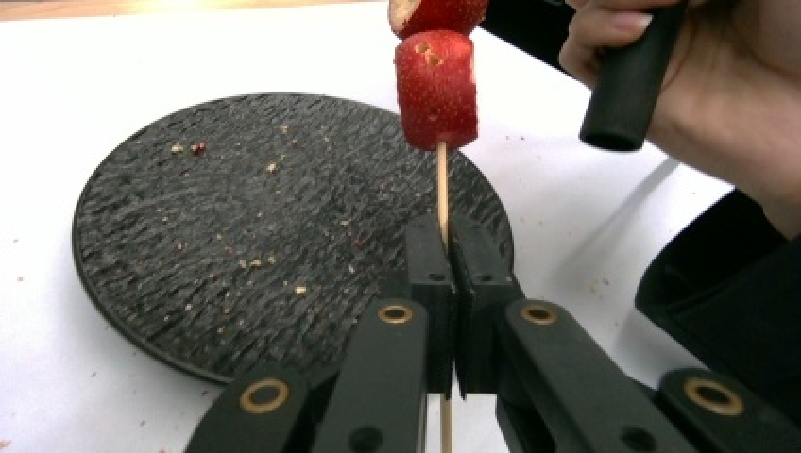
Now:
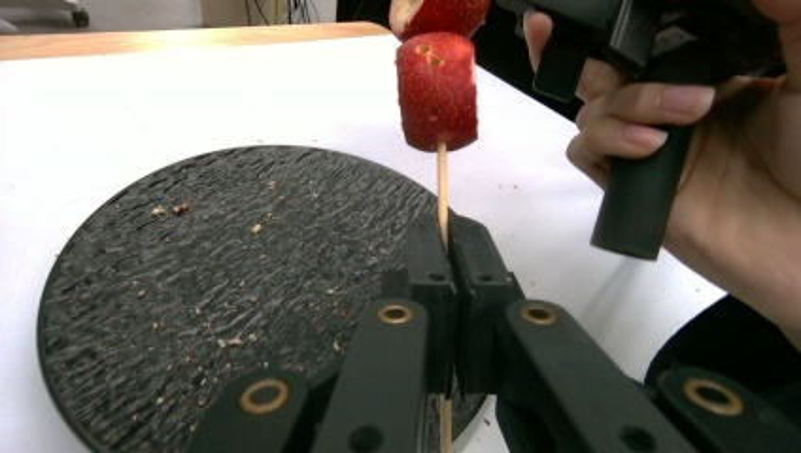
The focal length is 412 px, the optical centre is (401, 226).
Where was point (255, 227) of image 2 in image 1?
[270, 166]
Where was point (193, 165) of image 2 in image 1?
[208, 109]
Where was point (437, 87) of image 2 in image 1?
moved
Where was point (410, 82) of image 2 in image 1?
on the gripper
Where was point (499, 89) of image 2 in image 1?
[505, 50]
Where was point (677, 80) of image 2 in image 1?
out of view
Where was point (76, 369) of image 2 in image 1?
[110, 276]
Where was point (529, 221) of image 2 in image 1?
[537, 169]
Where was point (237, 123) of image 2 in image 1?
[247, 78]
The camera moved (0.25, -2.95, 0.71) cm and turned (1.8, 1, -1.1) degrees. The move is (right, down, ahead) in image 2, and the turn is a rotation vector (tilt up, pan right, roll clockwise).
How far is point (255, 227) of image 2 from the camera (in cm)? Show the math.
Same point in image 1: (270, 166)
Lens distortion: small
Corrected for the turn = (270, 166) rotated by (-1.8, -1, 1.1) degrees = (264, 176)
Shift in y = 176 - 227 = -51 px
Pixels from centre = 176 - 226 = -50 px
Depth = (focal length * move down - pixels from centre * move ahead) / shift = (412 * (-2.95) - (-50) * 0.71) / (-51) = (-1215.4 - (-35.5)) / (-51) = -1179.9 / (-51) = 23.1 cm
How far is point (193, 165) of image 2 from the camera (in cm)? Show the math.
Same point in image 1: (208, 109)
Lens distortion: small
Corrected for the turn = (208, 109) rotated by (-1.8, -1, 1.1) degrees = (203, 118)
Shift in y = 118 - 165 = -47 px
Pixels from centre = 118 - 226 = -108 px
Depth = (focal length * move down - pixels from centre * move ahead) / shift = (412 * (-2.95) - (-108) * 0.71) / (-47) = (-1215.4 - (-76.68)) / (-47) = -1138.72 / (-47) = 24.2 cm
